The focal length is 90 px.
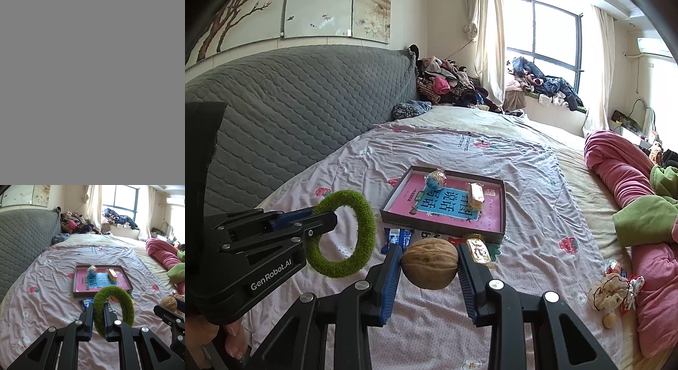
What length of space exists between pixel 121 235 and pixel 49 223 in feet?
7.762

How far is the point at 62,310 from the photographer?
33.6cm

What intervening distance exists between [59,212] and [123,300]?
1.962 meters

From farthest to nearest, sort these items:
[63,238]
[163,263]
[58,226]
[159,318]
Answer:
[58,226]
[63,238]
[163,263]
[159,318]

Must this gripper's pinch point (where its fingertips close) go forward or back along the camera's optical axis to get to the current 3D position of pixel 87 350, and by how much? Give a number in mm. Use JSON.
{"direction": "forward", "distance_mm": 84}

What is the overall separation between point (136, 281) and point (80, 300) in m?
0.358

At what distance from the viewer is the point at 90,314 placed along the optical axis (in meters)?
0.093

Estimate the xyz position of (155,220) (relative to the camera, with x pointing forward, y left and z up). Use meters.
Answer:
(2.079, -2.245, 2.190)

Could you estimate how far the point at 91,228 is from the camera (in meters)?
2.025

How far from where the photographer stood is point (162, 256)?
2.289 ft

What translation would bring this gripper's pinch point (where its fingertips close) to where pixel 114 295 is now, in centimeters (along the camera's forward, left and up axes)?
(0.2, -2.4, 1.4)

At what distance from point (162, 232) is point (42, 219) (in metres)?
3.574

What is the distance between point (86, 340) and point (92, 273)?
445mm

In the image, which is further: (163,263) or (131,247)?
(131,247)

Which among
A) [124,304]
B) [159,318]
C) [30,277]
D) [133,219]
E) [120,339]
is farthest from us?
[133,219]

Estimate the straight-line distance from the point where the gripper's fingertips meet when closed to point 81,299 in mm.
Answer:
283

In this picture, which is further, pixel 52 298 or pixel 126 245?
pixel 126 245

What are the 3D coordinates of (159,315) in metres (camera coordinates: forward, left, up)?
(0.093, -0.098, -0.055)

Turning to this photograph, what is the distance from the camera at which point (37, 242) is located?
79.5cm

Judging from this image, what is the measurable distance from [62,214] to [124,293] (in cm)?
228.7

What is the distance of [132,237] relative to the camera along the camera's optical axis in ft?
8.756

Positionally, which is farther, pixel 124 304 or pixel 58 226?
pixel 58 226

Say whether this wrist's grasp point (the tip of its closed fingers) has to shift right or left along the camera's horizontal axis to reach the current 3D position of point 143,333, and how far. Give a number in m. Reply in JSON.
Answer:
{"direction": "right", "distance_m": 0.034}

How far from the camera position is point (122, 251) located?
2.842ft

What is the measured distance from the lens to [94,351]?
206 millimetres

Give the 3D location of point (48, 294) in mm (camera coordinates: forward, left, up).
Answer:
(402, 223, -82)

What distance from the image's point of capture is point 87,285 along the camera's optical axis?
47.1cm
